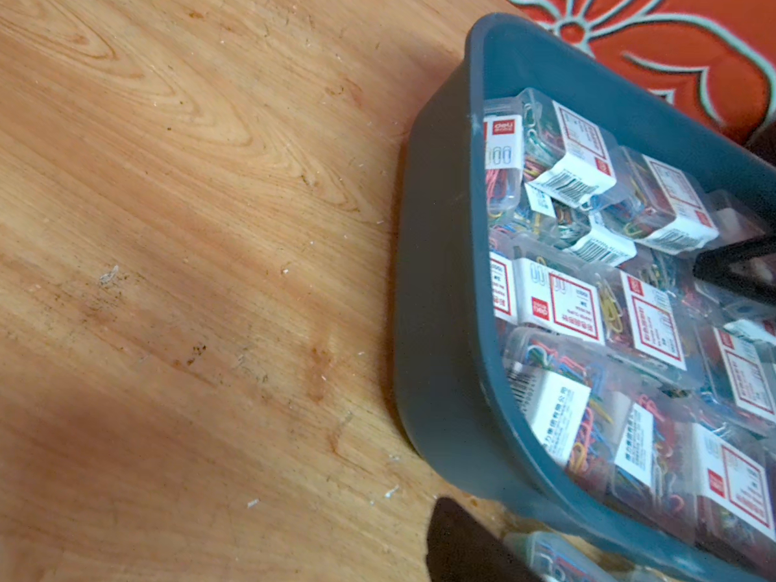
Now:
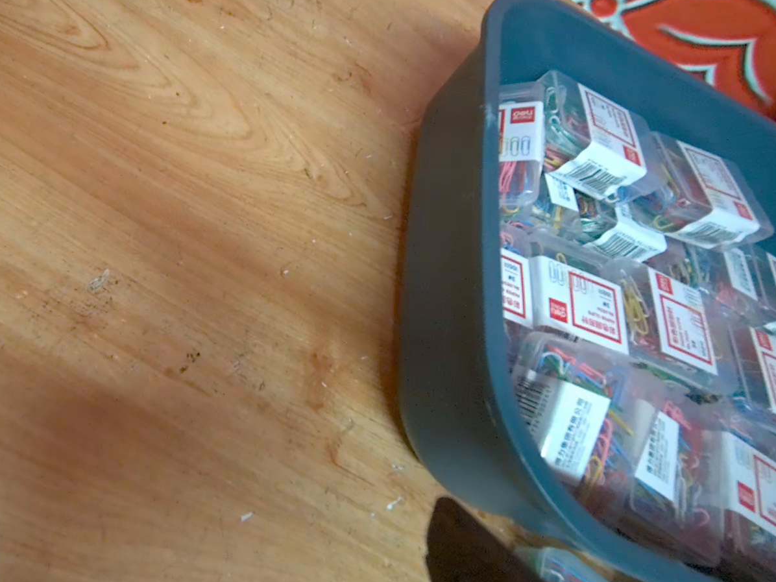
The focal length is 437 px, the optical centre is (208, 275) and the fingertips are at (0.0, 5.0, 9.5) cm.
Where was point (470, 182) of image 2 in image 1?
[459, 185]
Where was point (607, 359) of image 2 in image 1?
[588, 350]
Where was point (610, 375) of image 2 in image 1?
[589, 368]
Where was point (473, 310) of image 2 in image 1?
[466, 304]
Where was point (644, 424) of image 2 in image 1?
[621, 414]
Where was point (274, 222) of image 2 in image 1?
[274, 225]
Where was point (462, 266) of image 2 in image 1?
[454, 264]
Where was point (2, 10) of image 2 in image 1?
[14, 19]
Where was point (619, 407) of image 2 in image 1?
[599, 397]
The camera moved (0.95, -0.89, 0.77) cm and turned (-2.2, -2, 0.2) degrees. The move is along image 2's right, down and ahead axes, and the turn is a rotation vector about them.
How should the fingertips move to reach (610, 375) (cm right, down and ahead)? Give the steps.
Same point in image 1: (589, 368)
Lens distortion: small
Corrected for the turn = (589, 368) rotated by (2.2, 2, -0.2) degrees = (614, 352)
Parallax in y = 352 - 375 = -23 px
Pixels from centre = 352 - 275 = 77 px
Depth = (focal length × move down - pixels from centre × move ahead) / parallax = (437 × (-0.89) - 77 × 0.77) / (-23) = (-388.93 - 59.29) / (-23) = -448.22 / (-23) = 19.5 cm
Right of the camera ≈ 18.0 cm
Down from the camera ≈ 4.2 cm
From the fingertips = (right, down, depth) - fingertips = (18.0, 4.2, 19.5) - (0.0, 5.0, 9.5) = (18.0, -0.8, 10.0) cm
Would closing now pinch that exact spot? no
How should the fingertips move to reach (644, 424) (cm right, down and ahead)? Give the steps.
Same point in image 1: (621, 414)
Lens distortion: small
Corrected for the turn = (621, 414) rotated by (2.2, 2, -0.2) degrees = (646, 399)
Parallax in y = 399 - 424 = -25 px
Pixels from centre = 399 - 275 = 124 px
Depth = (focal length × move down - pixels from centre × move ahead) / parallax = (437 × (-0.89) - 124 × 0.77) / (-25) = (-388.93 - 95.48) / (-25) = -484.41 / (-25) = 19.4 cm
Right of the camera ≈ 19.4 cm
Down from the camera ≈ 6.2 cm
From the fingertips = (right, down, depth) - fingertips = (19.4, 6.2, 19.4) - (0.0, 5.0, 9.5) = (19.4, 1.2, 9.9) cm
Would closing now pinch that exact spot? no
